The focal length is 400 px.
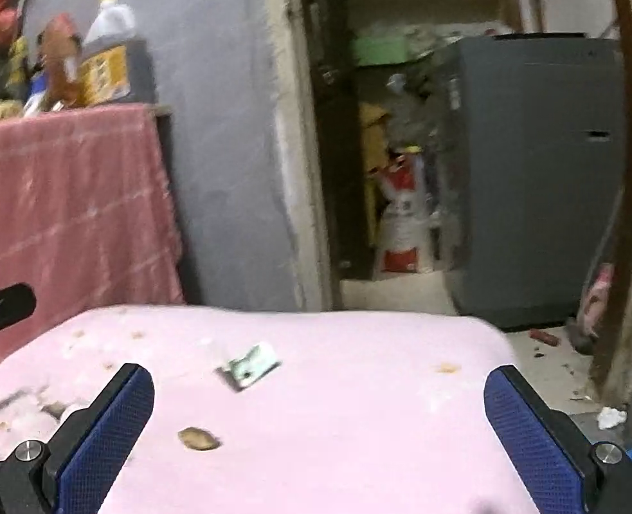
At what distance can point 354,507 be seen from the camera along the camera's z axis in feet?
0.533

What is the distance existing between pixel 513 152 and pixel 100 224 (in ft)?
3.071

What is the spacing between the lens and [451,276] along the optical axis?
4.354ft

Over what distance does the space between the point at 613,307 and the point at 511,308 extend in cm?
36.0

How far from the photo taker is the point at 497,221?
0.975 metres

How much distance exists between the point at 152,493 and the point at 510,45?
1.083m

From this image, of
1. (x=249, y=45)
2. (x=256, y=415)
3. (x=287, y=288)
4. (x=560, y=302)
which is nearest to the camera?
(x=256, y=415)

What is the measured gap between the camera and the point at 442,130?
1.268 m

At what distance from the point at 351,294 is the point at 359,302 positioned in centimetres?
7.7

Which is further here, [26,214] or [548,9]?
[548,9]

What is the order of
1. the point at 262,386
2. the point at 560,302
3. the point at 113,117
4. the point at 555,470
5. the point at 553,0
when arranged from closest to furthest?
1. the point at 555,470
2. the point at 262,386
3. the point at 113,117
4. the point at 560,302
5. the point at 553,0

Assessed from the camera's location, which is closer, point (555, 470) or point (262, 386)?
point (555, 470)

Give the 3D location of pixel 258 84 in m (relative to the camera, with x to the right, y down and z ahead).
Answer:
(-0.099, -0.300, 0.638)

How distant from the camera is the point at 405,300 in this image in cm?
142.9

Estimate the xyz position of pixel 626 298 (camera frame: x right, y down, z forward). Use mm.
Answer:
(681, 92, 667)

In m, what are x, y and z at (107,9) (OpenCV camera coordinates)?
(-0.397, -0.470, 0.565)

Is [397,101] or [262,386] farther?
[397,101]

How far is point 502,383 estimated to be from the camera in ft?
0.317

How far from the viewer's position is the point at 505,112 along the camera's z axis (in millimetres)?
873

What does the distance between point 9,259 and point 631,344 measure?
111.4cm

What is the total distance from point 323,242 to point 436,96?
83.0 cm

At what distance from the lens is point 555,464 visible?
6.5 cm

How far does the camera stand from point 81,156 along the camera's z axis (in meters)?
0.456
